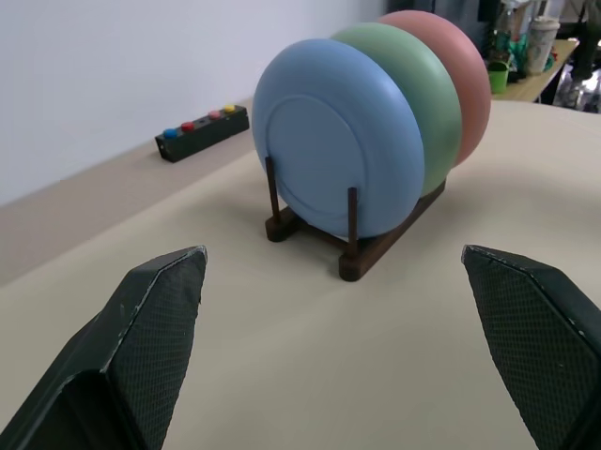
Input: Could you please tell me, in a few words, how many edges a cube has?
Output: Twelve edges
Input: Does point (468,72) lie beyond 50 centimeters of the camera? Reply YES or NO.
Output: NO
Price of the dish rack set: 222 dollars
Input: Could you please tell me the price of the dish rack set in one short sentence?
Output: The dish rack set costs 222 dollars.
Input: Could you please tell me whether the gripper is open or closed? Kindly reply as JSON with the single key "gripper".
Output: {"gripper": "open"}
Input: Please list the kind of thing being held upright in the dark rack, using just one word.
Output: Plates
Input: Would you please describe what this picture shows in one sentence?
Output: Blue, green and red plates stand in a dark rack on a pale table, with a black box with colourful buttons behind them and two dark gripper fingers in the foreground.
